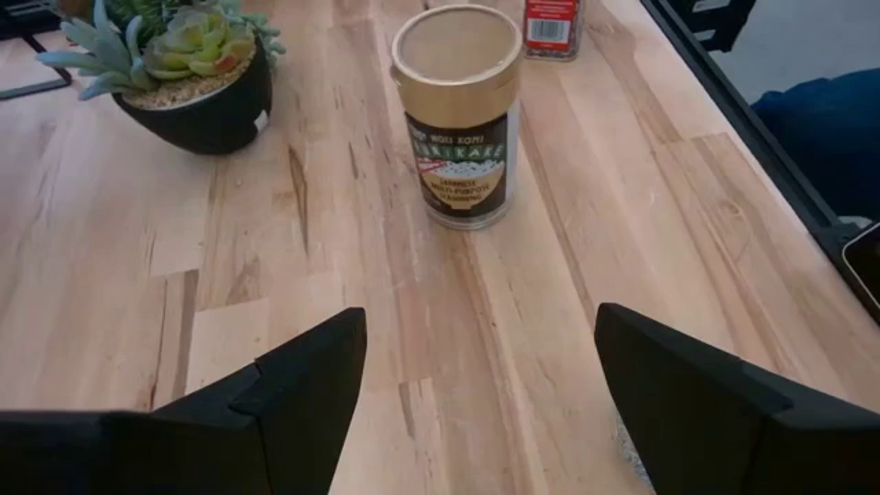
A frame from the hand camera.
In a mirrored, selfie-style preview of this shot, which way from the tan-topped jar is the potted plant: left or right?
Answer:
Right
If you subtract the horizontal image position of the tan-topped jar from that of the potted plant, measured from the left edge, is the result positive?
Answer:
No
